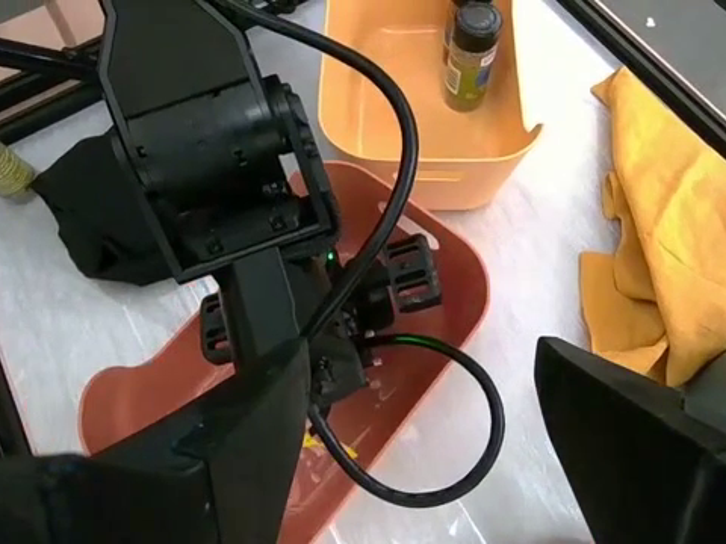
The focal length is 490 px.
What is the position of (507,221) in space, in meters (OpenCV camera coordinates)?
(0.147, -0.051, 0.492)

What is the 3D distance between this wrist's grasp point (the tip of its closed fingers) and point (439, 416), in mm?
343

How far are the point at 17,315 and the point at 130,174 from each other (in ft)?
1.29

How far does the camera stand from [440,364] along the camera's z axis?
41.5 cm

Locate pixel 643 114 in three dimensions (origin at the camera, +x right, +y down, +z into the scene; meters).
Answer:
(0.292, -0.165, 0.497)

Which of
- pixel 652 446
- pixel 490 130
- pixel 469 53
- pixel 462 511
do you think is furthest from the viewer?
pixel 490 130

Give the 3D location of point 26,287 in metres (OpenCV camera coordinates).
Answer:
(-0.340, 0.016, 0.505)

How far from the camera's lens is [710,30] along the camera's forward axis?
160.8cm

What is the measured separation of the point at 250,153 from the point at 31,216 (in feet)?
1.49

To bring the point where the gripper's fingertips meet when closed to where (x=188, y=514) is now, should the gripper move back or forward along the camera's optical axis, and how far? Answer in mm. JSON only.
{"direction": "back", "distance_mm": 55}

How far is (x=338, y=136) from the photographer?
487mm

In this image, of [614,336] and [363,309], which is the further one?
[614,336]

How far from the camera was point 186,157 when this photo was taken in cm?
19.9

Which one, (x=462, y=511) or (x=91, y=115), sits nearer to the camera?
(x=462, y=511)

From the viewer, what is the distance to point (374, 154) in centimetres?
52.8

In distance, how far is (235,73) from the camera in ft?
0.65

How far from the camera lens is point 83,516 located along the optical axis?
0.126 ft

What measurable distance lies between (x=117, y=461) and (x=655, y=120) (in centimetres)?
58.0

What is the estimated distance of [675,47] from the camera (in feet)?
5.23

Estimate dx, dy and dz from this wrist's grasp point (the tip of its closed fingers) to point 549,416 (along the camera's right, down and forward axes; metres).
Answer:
(0.023, 0.010, -0.012)

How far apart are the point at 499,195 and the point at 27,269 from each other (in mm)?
492

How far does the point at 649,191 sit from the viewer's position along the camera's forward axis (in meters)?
0.45

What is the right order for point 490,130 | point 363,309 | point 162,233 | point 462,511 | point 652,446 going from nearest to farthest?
point 652,446, point 162,233, point 363,309, point 462,511, point 490,130

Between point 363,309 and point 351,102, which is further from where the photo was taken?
point 351,102

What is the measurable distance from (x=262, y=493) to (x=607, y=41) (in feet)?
2.11

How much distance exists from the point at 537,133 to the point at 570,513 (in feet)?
1.02

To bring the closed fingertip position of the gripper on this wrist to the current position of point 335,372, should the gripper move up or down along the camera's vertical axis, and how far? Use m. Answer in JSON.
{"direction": "down", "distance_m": 0.030}
